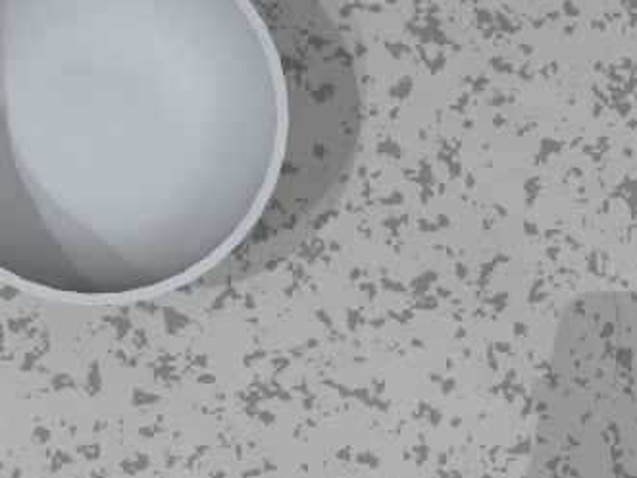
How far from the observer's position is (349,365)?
1.009 ft

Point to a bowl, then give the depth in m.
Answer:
[93,112], 0.296 m

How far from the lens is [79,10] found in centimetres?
29.4

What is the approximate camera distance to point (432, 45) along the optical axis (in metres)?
0.32

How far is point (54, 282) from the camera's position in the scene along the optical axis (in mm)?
270

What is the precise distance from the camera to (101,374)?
292mm

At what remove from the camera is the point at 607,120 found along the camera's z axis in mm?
332

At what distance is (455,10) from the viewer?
326 millimetres
